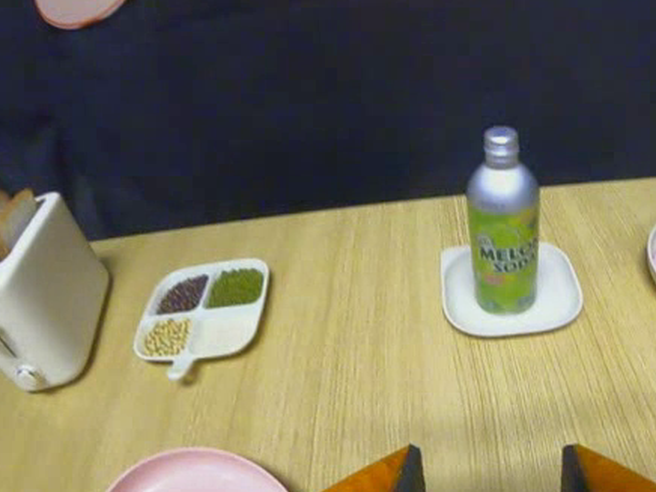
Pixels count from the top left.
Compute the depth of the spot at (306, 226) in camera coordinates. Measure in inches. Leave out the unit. 26.9
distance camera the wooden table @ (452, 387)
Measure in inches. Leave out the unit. 15.6
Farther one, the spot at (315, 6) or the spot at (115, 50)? spot at (115, 50)
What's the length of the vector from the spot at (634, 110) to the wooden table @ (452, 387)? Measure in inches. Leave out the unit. 20.1
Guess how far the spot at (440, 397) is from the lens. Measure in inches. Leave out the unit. 15.4
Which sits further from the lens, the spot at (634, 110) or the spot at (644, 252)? spot at (634, 110)
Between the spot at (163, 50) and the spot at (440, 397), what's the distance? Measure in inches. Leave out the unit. 25.9
